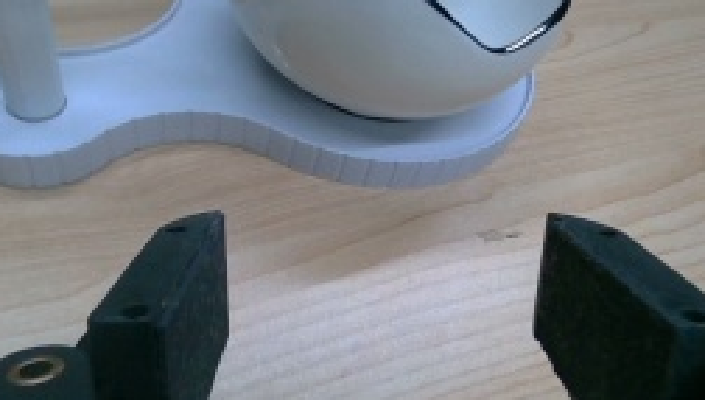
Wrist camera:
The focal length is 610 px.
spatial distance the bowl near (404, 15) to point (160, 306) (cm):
13.2
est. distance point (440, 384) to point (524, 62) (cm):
11.2
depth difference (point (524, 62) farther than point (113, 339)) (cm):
14.5
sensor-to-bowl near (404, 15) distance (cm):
17.9
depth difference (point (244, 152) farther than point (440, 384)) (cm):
4.3
